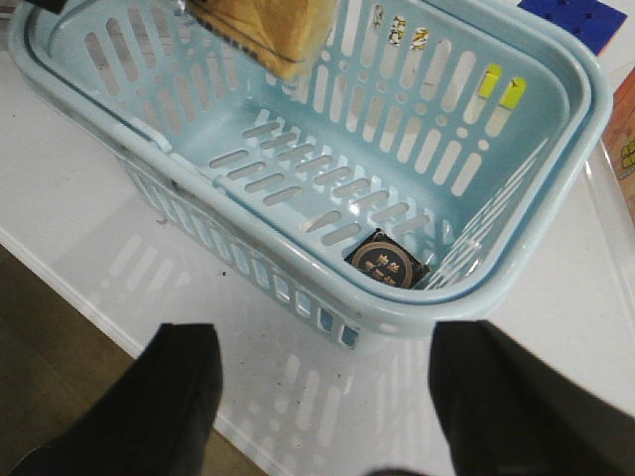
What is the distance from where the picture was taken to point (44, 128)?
0.47 metres

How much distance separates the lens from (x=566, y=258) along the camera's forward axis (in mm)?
440

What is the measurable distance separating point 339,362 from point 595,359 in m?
0.21

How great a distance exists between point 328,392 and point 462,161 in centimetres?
21.3

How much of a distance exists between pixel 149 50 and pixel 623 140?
1.417ft

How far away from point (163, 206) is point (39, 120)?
18.5 centimetres

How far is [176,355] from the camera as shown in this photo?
100mm

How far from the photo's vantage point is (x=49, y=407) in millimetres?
1065

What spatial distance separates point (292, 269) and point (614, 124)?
1.365 ft

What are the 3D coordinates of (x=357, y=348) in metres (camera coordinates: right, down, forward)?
(0.032, 0.090, 0.360)

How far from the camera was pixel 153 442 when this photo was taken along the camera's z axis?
77 millimetres

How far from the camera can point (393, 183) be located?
0.46 metres

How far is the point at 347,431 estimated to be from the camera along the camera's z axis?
1.181ft

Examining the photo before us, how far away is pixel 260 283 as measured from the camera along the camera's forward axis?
1.263 feet

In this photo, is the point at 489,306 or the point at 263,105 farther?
the point at 263,105

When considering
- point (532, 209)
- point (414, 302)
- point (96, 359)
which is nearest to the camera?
point (414, 302)

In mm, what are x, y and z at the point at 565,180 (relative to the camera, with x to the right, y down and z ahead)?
(126, -23, 248)

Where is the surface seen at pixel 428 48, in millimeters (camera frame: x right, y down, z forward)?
(82, -128, 353)

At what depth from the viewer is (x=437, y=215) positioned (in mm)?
446

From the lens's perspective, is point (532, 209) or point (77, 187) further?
point (77, 187)

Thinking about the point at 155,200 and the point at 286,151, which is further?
the point at 286,151

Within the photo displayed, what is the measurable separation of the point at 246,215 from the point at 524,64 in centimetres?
21.4

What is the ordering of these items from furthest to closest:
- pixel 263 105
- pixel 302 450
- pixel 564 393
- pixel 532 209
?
pixel 263 105, pixel 302 450, pixel 532 209, pixel 564 393
